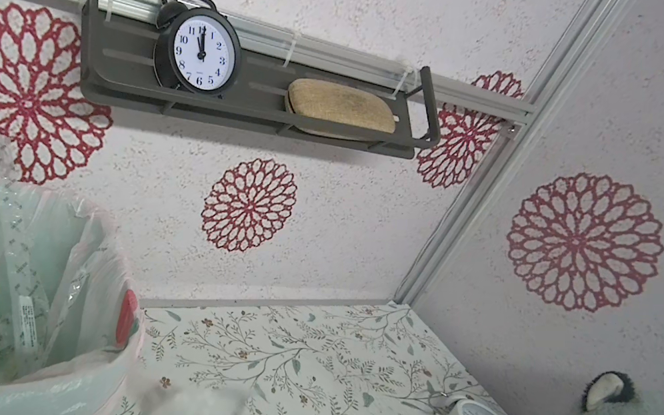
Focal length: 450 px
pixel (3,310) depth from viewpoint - 0.326 m
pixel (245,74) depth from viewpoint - 0.534 m
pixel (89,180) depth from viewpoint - 0.555 m
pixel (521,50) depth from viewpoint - 0.872 m
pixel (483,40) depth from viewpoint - 0.813 m
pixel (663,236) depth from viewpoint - 0.830 m
